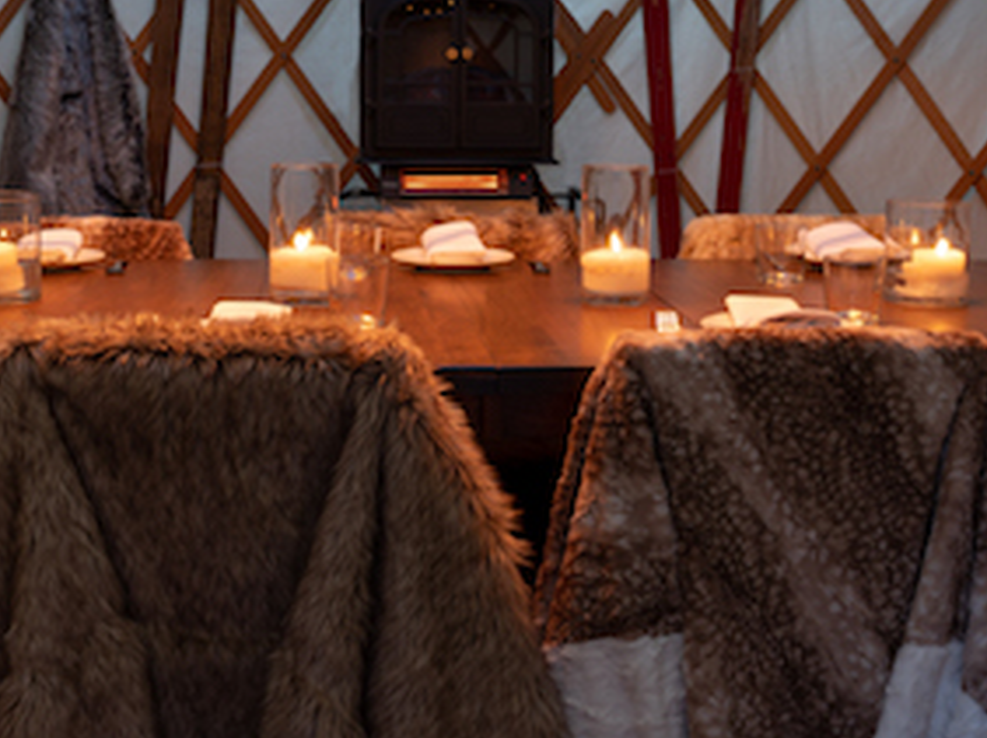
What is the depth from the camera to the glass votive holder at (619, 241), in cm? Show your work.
Opposite edges: (615, 164), (614, 301)
True size across the line of sight ≈ 19.2 cm
Size in the image = sqrt((615 - 614)^2 + (301 - 164)^2) = 137 px
Focal length ≈ 1640 px
Depth = focal length * true size / size in the image = 1640 * 19.2 / 137 = 229.8 cm
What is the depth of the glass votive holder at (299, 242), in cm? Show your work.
Opposite edges: (303, 163), (302, 303)
True size across the line of sight ≈ 18.8 cm
Size in the image = sqrt((303 - 302)^2 + (303 - 163)^2) = 140 px
Depth = focal length * true size / size in the image = 1640 * 18.8 / 140 = 220.2 cm
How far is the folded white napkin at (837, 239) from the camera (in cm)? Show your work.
Opposite edges: (800, 240), (884, 246)
True size across the line of sight ≈ 11.8 cm
Size in the image = sqrt((884 - 800)^2 + (246 - 240)^2) = 84 px
Depth = focal length * true size / size in the image = 1640 * 11.8 / 84 = 230.4 cm
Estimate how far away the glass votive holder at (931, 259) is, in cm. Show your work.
Opposite edges: (926, 201), (926, 304)
True size across the line of sight ≈ 14.4 cm
Size in the image = 304 - 201 = 103 px
Depth = focal length * true size / size in the image = 1640 * 14.4 / 103 = 229.3 cm
